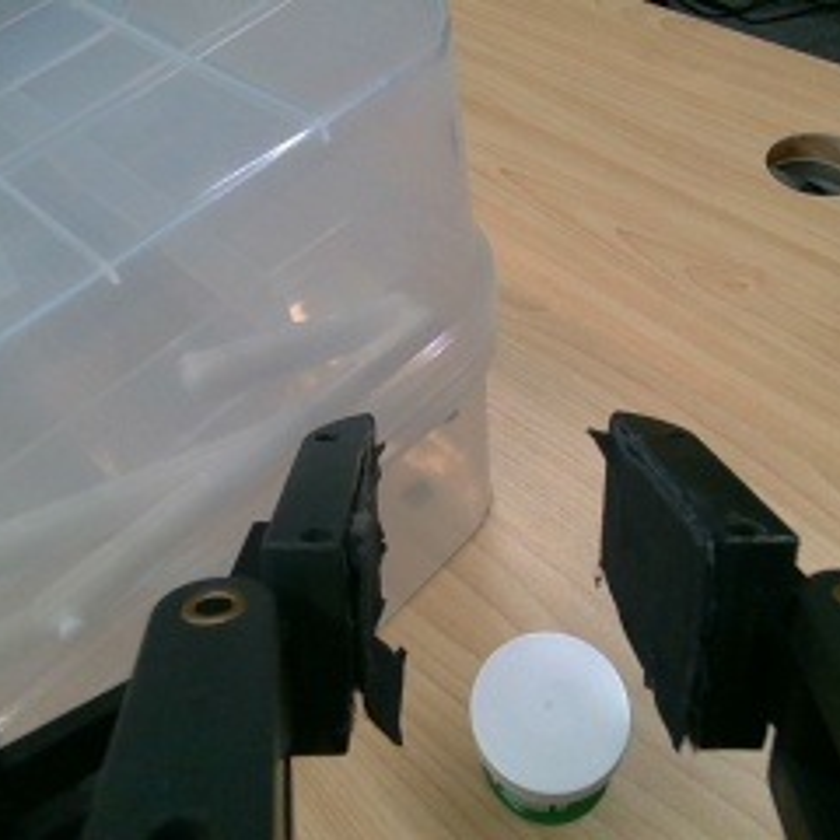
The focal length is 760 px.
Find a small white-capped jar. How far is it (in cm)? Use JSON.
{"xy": [554, 712], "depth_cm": 18.9}
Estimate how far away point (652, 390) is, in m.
0.31
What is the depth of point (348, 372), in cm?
17.5
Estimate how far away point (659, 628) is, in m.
0.08
